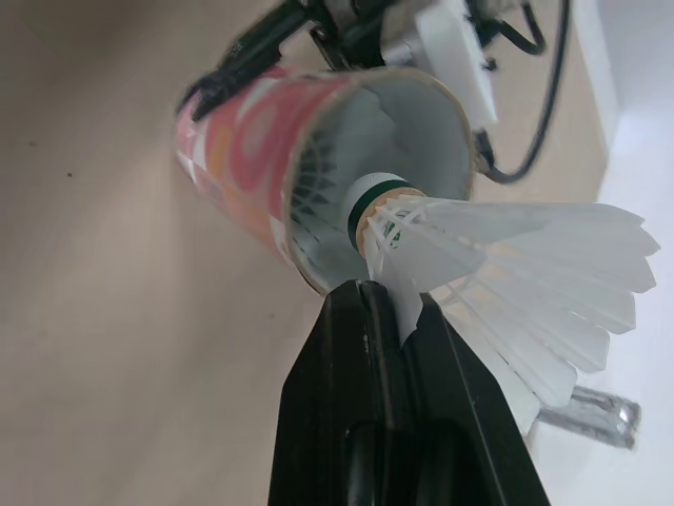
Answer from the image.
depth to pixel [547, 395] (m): 0.10
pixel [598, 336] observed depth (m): 0.10
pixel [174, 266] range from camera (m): 0.23
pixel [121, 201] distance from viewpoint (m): 0.21
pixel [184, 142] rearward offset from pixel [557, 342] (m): 0.11
